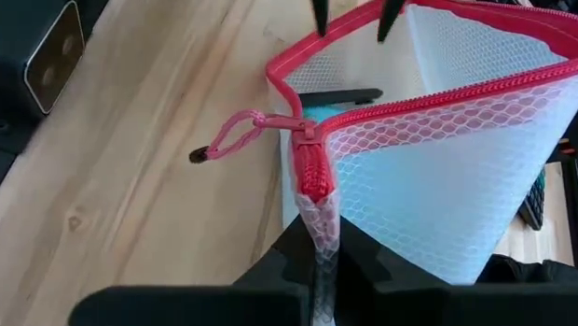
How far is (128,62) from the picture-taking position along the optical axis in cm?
18.1

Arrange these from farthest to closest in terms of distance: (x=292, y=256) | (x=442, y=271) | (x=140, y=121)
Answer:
(x=140, y=121), (x=442, y=271), (x=292, y=256)

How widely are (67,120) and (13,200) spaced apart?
0.05m

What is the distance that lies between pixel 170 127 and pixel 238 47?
0.278 feet

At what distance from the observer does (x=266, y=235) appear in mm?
207

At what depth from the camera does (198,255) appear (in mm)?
180

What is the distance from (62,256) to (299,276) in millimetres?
145

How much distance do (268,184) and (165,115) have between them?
0.08m

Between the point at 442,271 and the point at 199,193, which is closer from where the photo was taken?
the point at 442,271

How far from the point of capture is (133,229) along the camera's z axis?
16.4 cm

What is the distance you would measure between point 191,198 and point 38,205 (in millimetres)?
75

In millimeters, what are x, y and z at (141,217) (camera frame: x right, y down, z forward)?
(-83, 31, 168)

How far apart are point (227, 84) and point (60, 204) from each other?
0.12 metres

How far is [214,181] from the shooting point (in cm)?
19.5

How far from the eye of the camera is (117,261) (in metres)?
0.16

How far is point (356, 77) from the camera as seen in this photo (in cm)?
22.7

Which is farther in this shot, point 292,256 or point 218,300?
point 292,256

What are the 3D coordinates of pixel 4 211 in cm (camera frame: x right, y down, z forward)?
(-13.3, 2.3, 13.8)

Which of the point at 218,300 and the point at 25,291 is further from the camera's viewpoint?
the point at 25,291

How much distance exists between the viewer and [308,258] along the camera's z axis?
0.07m

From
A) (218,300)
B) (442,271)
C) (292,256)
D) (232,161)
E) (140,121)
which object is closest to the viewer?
(218,300)

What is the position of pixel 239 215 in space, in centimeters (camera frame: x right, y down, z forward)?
(-3.3, 3.5, 20.0)

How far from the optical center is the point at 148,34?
0.19 m
